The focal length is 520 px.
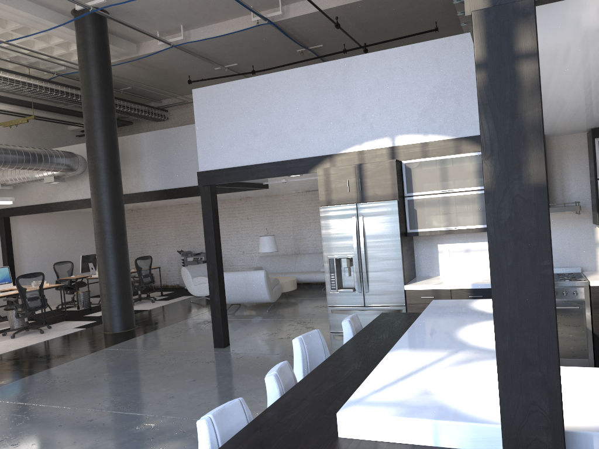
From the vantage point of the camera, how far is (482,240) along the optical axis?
564 cm

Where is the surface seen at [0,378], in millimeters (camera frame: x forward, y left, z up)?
(6374, 3677, -1796)

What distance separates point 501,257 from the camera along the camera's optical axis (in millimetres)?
1417

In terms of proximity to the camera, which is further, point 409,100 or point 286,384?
point 409,100

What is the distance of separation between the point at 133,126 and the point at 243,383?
1114 centimetres

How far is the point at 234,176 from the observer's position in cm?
674

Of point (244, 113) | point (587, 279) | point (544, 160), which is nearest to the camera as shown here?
point (544, 160)

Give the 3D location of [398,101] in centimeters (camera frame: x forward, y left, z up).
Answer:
(588, -112, 149)

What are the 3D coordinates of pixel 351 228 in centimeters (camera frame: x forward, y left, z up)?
(548, -55, 4)

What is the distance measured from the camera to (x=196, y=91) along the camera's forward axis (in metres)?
6.91

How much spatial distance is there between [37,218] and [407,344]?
12.1 meters

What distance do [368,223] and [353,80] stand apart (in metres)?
1.81

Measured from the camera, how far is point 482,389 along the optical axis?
198 cm

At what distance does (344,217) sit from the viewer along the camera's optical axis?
550cm

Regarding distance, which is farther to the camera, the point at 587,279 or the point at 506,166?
the point at 587,279

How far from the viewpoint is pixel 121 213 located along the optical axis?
8.85 metres

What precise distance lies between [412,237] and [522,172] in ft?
15.0

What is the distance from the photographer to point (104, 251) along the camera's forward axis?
8.69 m

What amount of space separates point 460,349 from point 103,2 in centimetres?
769

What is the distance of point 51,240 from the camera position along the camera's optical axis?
12.9 meters

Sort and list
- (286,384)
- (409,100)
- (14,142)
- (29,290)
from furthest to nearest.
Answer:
(14,142)
(29,290)
(409,100)
(286,384)

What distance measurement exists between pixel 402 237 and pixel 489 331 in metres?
2.59

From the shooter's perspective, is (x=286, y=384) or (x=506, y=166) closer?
(x=506, y=166)
